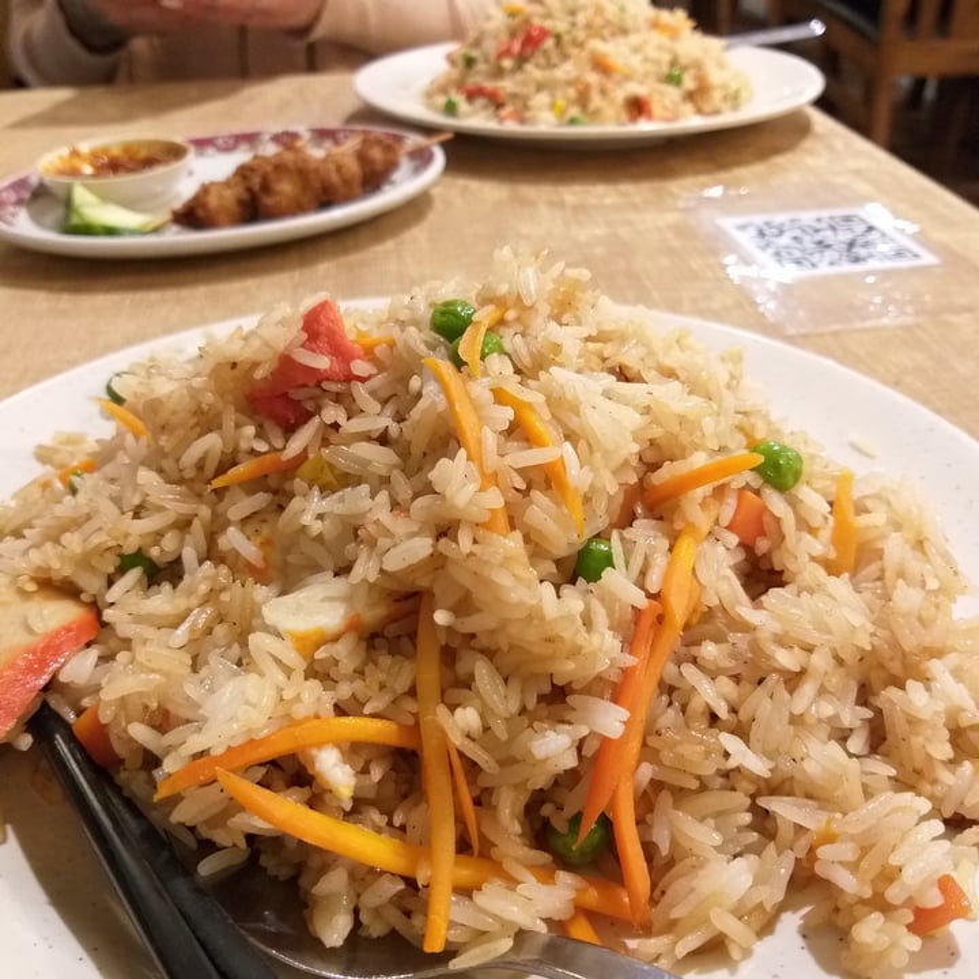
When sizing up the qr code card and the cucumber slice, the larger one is the qr code card.
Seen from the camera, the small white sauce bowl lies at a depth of 743 millimetres.
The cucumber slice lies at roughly 698 millimetres from the camera.
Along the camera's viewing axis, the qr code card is 713 millimetres out.
